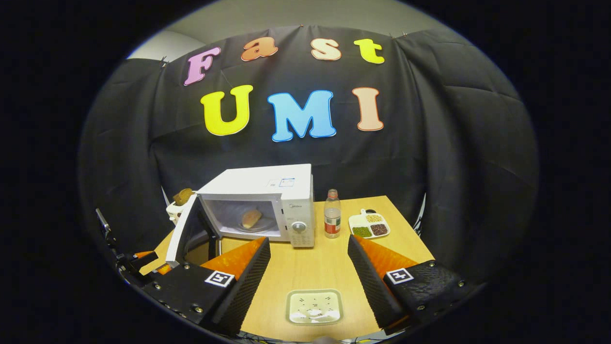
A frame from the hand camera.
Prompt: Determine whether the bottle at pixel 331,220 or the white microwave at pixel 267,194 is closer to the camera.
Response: The white microwave

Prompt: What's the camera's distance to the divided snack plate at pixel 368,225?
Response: 23.3 inches

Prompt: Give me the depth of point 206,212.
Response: 18.8 inches

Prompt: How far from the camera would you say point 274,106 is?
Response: 30.3 inches

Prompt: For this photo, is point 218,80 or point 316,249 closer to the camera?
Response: Point 316,249

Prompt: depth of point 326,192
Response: 36.8 inches

